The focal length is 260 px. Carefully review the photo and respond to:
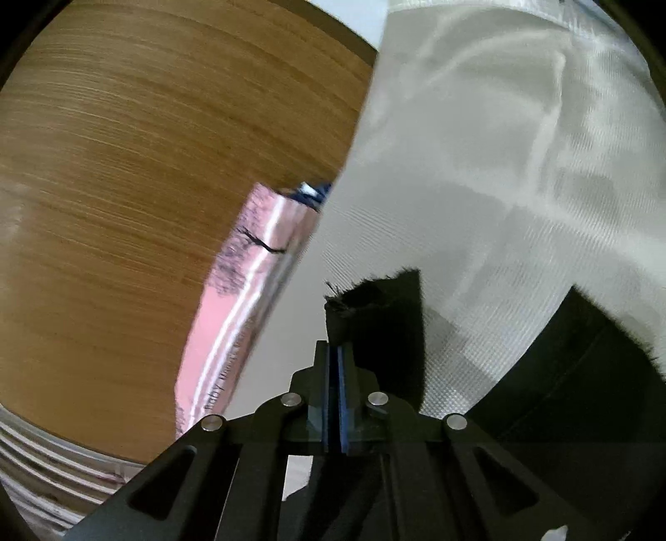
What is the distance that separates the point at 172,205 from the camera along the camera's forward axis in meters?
0.433

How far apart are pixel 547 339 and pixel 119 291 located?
0.732 meters

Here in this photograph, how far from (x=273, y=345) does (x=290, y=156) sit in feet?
1.202

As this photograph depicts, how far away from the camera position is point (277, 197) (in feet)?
1.207

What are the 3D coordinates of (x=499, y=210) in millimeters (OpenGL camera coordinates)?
(142, 61, -176)

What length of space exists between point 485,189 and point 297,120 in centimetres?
39.7

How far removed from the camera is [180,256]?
1.621 feet

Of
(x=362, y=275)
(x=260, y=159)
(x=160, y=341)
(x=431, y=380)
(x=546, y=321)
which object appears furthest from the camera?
(x=160, y=341)

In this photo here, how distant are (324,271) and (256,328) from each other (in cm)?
19.4

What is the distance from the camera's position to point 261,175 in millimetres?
475

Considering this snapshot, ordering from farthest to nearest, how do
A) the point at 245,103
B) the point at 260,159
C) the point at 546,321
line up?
1. the point at 260,159
2. the point at 245,103
3. the point at 546,321

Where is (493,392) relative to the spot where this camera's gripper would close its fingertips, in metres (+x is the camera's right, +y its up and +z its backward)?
(0.112, -0.039, -0.011)

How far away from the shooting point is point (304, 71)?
0.381m

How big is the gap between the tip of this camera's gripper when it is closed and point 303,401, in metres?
0.051

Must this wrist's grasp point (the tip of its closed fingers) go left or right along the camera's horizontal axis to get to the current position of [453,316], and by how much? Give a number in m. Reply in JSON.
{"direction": "right", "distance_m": 0.098}

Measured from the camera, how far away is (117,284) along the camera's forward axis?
17.78 inches

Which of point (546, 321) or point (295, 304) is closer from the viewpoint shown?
point (546, 321)

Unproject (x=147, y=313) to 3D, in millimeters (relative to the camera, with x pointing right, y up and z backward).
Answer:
(-460, -77, -522)

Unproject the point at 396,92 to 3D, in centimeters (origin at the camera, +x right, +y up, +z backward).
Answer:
(12.3, 35.5, -37.1)

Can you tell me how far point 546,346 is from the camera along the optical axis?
12.0 centimetres

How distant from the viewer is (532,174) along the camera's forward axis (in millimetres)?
165

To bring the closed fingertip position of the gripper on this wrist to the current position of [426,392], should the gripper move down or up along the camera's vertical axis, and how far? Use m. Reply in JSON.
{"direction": "down", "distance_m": 0.052}

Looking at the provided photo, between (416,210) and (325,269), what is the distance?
0.502 ft

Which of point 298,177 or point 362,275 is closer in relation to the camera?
point 362,275

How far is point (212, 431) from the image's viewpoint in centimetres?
6.2

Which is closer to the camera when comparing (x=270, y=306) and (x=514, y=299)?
(x=514, y=299)

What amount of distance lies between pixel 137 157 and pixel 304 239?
0.380 metres
